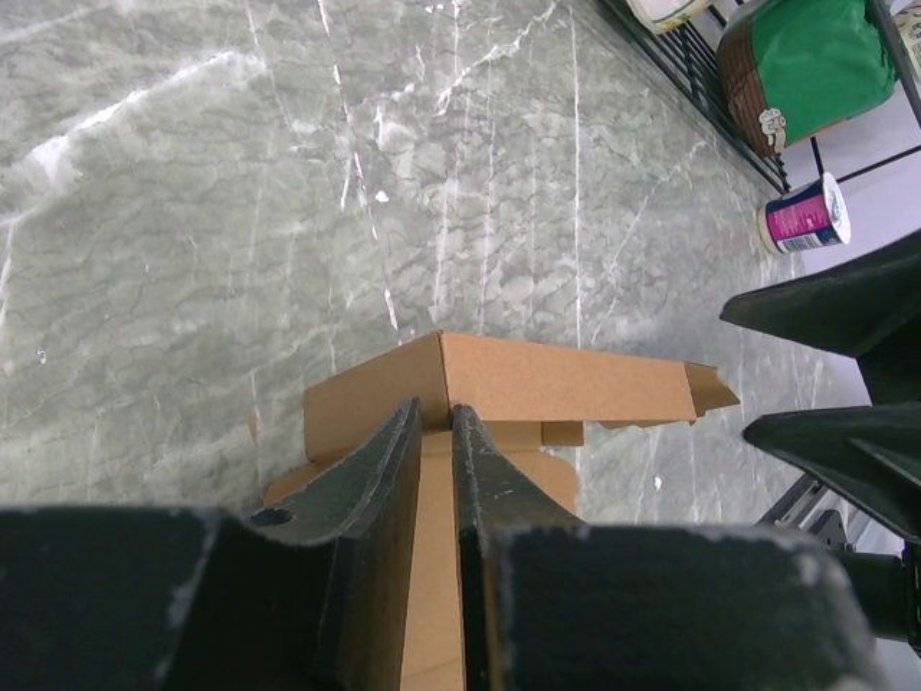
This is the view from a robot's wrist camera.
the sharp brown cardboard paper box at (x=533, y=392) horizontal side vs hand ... Right
